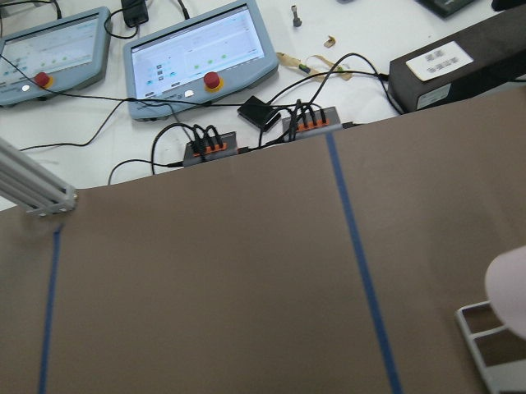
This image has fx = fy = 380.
I want to know how far the label seen at (446, 57) is from the camera. Report lengths in metres. Round it.
0.56 m.
Figure out the length of the label seen at (446, 57). Report lengths in metres. Round it.
0.08 m.
Next, the distance between the label seen at (446, 57) and the black box seen at (494, 41). Report lengths in metres. Round it.
0.07 m.
